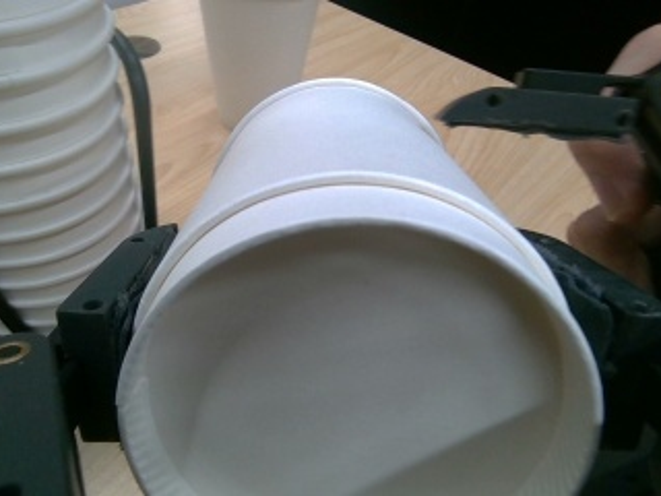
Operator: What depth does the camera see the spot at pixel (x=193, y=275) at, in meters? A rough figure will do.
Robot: The spot at pixel (x=193, y=275) is at a depth of 0.06 m.
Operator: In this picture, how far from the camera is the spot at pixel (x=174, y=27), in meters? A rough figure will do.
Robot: In camera coordinates, the spot at pixel (x=174, y=27) has a depth of 0.45 m.
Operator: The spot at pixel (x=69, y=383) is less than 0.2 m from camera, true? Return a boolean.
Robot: true
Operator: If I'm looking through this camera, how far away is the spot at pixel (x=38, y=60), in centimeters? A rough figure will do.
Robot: Looking through the camera, the spot at pixel (x=38, y=60) is about 12 cm away.
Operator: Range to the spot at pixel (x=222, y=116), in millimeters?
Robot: From where the picture was taken, the spot at pixel (x=222, y=116) is about 344 mm away.
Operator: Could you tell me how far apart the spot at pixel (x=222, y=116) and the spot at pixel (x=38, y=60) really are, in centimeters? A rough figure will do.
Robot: In the real scene, the spot at pixel (x=222, y=116) and the spot at pixel (x=38, y=60) are separated by 23 cm, point to point.
